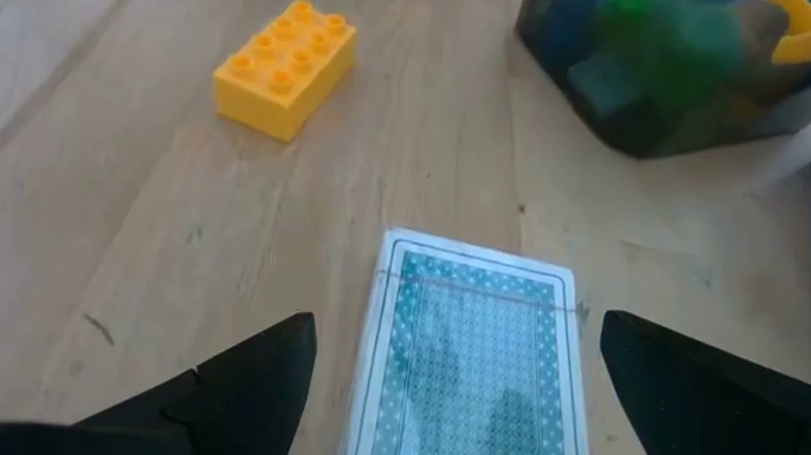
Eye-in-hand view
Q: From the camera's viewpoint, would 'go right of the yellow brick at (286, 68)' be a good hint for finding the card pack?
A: yes
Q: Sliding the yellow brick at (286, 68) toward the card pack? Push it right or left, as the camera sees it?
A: right
